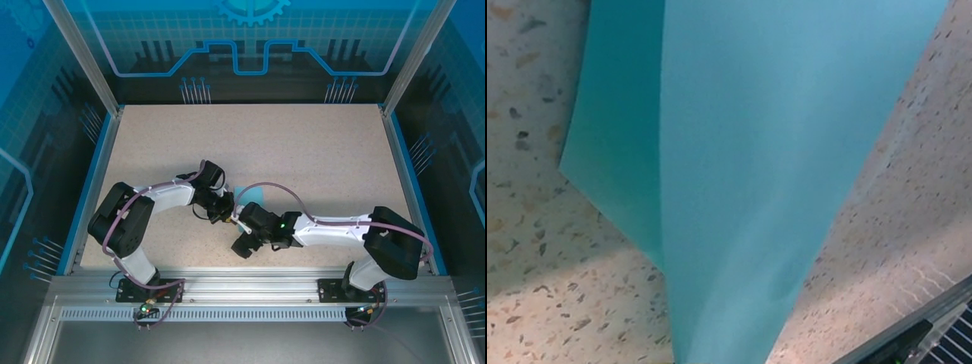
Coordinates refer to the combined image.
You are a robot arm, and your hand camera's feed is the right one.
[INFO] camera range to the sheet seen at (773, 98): 0.101 metres
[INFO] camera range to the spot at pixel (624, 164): 0.081 metres
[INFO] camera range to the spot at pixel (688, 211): 0.095 metres
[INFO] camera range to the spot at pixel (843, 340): 0.316 metres
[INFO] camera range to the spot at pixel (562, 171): 0.083 metres
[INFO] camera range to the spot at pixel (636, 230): 0.089 metres
